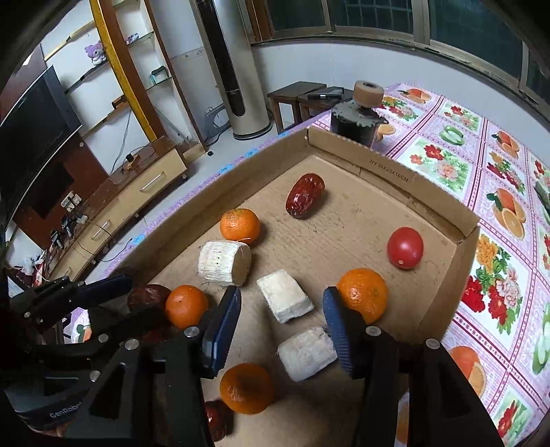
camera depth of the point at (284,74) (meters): 1.39
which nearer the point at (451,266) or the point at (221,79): point at (451,266)
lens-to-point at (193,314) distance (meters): 0.13
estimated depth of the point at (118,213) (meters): 1.27
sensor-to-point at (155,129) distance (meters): 1.41
